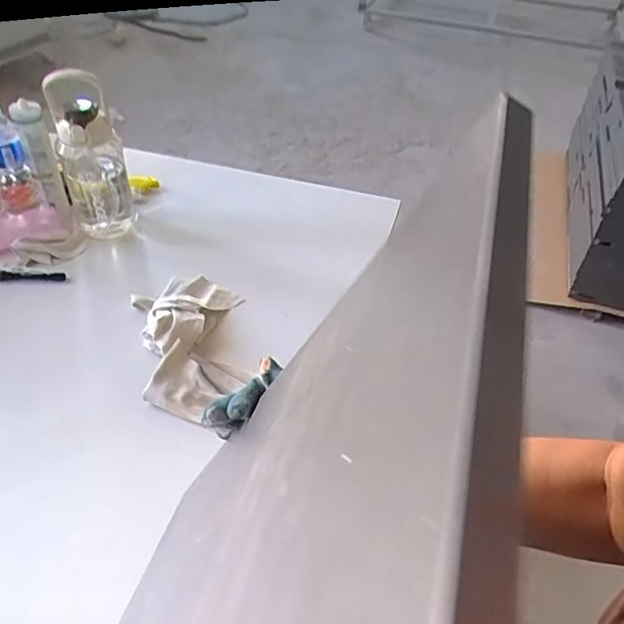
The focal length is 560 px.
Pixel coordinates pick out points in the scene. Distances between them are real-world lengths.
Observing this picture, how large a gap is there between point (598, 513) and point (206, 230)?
84.9 cm

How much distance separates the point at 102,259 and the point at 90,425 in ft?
1.264

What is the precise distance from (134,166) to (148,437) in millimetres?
760

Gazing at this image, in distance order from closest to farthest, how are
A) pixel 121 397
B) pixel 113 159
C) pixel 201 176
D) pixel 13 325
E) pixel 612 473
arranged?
1. pixel 612 473
2. pixel 121 397
3. pixel 13 325
4. pixel 113 159
5. pixel 201 176

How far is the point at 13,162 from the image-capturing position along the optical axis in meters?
1.004

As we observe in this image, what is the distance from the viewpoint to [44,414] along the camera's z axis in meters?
0.749

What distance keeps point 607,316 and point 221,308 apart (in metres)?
1.880

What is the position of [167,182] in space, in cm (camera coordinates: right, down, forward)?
(-33.2, -29.8, 128.1)

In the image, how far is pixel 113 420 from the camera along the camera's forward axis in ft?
2.449

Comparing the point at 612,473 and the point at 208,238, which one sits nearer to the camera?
the point at 612,473

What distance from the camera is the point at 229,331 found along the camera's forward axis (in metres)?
0.900

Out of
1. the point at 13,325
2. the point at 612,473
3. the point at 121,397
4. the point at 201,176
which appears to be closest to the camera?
the point at 612,473

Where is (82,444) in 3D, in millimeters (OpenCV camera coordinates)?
(-293, 169, 716)

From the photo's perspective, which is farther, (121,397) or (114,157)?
(114,157)

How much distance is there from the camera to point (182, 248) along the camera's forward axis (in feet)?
3.667

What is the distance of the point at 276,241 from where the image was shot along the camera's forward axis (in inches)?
42.35

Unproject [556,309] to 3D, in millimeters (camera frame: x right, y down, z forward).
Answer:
(975, -11, 2233)

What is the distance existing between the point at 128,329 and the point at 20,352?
15.5 cm

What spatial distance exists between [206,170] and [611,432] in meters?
1.556

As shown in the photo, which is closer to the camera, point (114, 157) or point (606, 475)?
point (606, 475)

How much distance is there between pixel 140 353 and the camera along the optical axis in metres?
0.839

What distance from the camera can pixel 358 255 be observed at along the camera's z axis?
43.35 inches

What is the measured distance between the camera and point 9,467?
2.282ft
